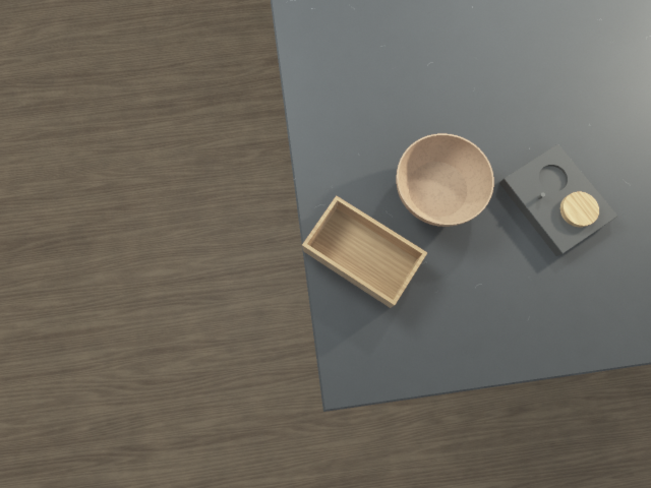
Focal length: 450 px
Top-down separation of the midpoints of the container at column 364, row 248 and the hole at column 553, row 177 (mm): 218
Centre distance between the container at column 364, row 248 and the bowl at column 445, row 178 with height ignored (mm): 109
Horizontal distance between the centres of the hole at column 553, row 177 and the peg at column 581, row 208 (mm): 42
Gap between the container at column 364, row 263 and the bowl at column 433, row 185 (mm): 26
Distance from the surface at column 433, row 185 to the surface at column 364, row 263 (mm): 114
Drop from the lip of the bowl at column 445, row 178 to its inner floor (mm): 31
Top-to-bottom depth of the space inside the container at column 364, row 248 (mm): 26
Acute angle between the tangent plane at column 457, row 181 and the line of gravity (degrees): 90
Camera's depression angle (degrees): 77
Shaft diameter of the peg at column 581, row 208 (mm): 36
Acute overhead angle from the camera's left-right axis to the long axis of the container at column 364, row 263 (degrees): 34
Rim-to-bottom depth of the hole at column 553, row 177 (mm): 4
